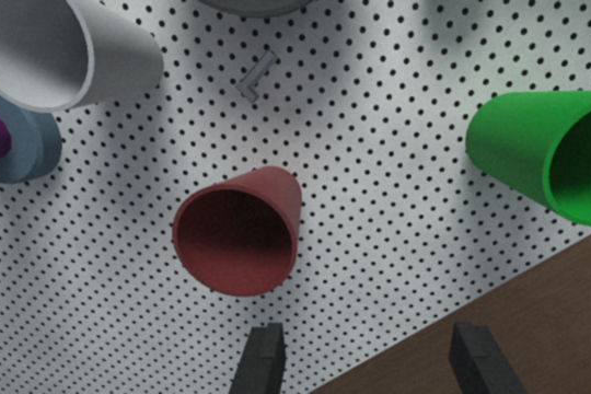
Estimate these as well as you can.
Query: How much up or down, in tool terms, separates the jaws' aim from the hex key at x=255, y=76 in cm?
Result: up: 10.1
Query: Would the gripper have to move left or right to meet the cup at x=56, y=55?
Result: left
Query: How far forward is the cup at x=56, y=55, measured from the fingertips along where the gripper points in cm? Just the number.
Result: 13.3
